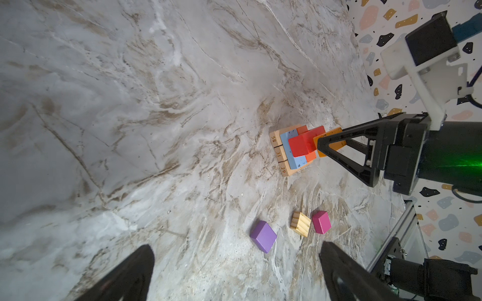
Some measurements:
Question: From which side should air be blown at the magenta cube near (320, 218) to move it away from the photo's middle, right or left?
Answer: Left

Question: Drag the magenta cube near (320, 218) horizontally toward the nearest side edge of the frame. Which of its sides is at the front, left or right?
Answer: Right

